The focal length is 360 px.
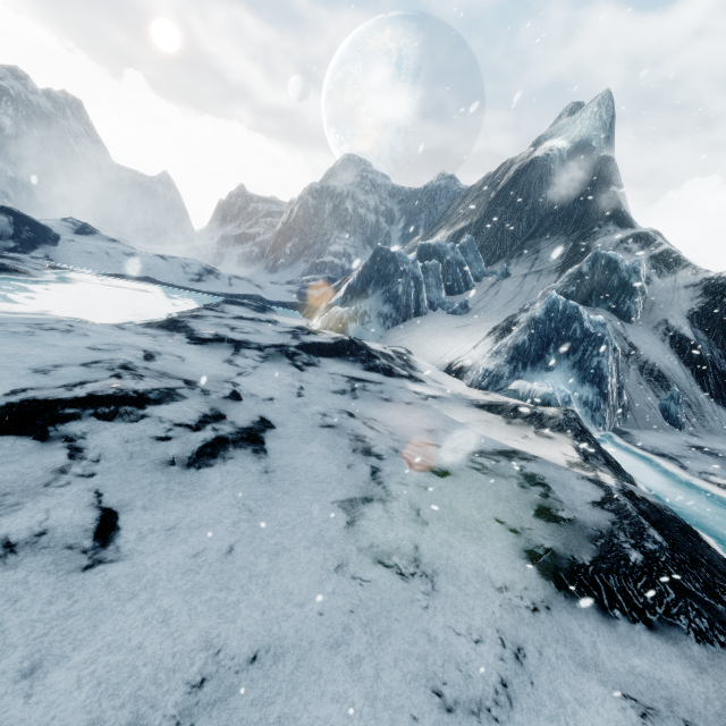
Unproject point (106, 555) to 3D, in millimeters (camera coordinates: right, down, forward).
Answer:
(-2819, 2109, 3982)

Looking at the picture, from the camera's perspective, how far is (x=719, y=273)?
1050 inches

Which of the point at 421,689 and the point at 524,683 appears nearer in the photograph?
the point at 421,689

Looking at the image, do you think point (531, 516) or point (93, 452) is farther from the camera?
point (531, 516)

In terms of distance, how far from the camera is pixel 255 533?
16.2 feet

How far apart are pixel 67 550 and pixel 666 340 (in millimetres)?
30058

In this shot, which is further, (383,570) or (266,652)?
(383,570)

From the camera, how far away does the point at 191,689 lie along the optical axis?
3.01 m

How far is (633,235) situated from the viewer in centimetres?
3266

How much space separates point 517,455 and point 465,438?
1.54m

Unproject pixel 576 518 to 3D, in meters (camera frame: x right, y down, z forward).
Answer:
(3.87, 2.83, 6.58)

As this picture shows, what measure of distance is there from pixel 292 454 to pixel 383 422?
3691 millimetres

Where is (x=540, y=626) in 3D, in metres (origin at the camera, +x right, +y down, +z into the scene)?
(2.22, 3.30, 4.54)

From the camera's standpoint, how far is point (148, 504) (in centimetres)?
489

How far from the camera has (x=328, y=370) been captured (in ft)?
45.2

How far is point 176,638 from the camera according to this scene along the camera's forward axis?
337 centimetres

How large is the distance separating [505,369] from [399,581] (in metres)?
15.9

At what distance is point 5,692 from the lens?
2707mm

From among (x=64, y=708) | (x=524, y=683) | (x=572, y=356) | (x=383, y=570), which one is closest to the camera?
(x=64, y=708)

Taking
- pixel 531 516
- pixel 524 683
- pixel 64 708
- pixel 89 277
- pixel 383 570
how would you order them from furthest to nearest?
pixel 89 277, pixel 531 516, pixel 383 570, pixel 524 683, pixel 64 708

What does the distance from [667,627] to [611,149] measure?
2228 inches

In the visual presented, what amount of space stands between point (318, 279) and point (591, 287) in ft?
117

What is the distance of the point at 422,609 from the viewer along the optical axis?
428 cm
